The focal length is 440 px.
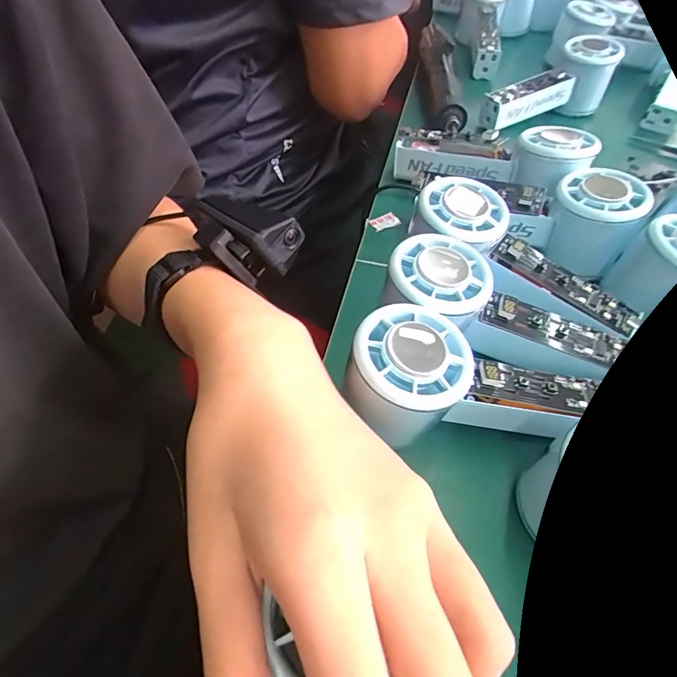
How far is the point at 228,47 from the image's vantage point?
1.350 ft

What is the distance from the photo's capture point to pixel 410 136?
0.38 metres

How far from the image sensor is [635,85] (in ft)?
1.98

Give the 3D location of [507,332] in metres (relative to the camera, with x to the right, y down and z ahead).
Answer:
(0.095, -0.003, 0.244)

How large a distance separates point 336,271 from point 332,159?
14.6 cm

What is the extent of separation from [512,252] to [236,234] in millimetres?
169

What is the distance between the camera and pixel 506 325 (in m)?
0.24

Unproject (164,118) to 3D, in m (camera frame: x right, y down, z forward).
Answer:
(-0.111, -0.140, 0.278)

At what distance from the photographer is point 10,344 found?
0.729 feet

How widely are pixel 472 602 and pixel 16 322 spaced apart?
242 millimetres

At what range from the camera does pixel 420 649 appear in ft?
0.38

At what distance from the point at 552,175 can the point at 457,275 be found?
0.15 metres

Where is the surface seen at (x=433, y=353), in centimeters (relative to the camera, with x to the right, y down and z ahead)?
(4.5, 0.7, 20.4)

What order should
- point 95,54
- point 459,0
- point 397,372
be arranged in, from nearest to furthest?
point 397,372
point 95,54
point 459,0

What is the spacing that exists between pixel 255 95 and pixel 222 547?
0.47 metres

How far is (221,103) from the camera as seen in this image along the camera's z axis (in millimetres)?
474

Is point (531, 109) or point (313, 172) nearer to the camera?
point (531, 109)

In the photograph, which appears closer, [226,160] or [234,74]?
[234,74]

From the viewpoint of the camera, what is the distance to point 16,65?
193 mm

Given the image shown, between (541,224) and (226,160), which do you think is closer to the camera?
(541,224)

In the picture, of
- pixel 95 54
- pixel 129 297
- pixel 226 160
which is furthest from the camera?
pixel 226 160

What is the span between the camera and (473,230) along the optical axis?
0.27m

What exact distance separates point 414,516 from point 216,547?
0.214ft
